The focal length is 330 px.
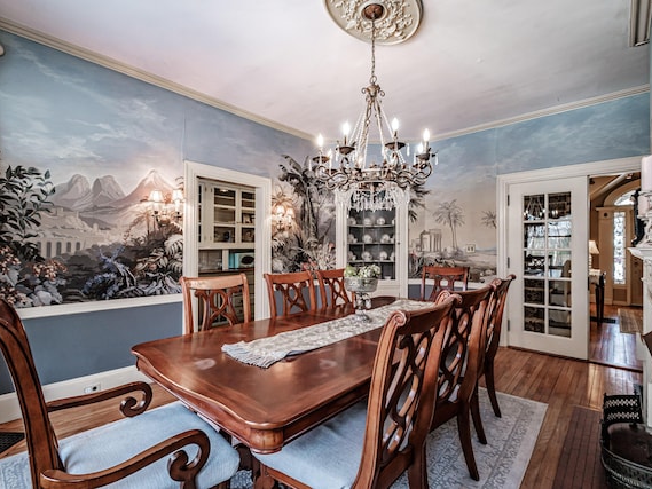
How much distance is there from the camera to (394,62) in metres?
2.75

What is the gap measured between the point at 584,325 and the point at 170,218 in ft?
14.7

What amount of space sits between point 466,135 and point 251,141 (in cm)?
277

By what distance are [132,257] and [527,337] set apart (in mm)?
4373

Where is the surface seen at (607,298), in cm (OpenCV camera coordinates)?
(612, 117, 710)

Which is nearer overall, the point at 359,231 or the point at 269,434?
the point at 269,434

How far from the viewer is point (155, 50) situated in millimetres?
2642

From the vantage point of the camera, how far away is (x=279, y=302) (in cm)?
422

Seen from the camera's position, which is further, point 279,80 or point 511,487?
point 279,80

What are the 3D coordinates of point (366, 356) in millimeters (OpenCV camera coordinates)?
(190, 529, 1552)

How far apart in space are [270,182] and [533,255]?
3288 mm

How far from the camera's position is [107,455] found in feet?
3.92

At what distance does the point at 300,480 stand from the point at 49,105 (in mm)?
3069

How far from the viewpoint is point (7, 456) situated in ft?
6.50

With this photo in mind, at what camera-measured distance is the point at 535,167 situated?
382 centimetres

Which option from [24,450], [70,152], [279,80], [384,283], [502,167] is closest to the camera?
[24,450]

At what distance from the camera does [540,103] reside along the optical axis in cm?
353

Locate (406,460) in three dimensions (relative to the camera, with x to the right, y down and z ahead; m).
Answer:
(0.32, 0.86, 1.31)

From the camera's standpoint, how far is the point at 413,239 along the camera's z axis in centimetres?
477

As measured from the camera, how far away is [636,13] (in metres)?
2.14

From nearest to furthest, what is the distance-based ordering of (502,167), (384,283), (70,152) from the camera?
1. (70,152)
2. (502,167)
3. (384,283)

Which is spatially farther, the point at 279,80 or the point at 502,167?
the point at 502,167

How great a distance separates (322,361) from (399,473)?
1.69 ft
